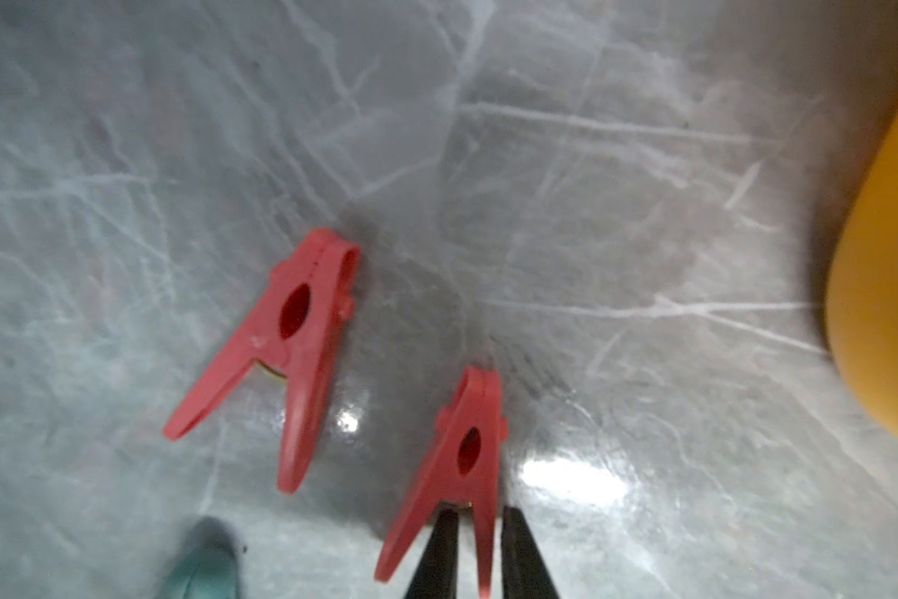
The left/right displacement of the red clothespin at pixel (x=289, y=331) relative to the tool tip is 0.040 m left.
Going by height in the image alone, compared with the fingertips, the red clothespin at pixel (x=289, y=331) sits higher.
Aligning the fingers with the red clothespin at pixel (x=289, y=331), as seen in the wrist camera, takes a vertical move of 0.051 m up.
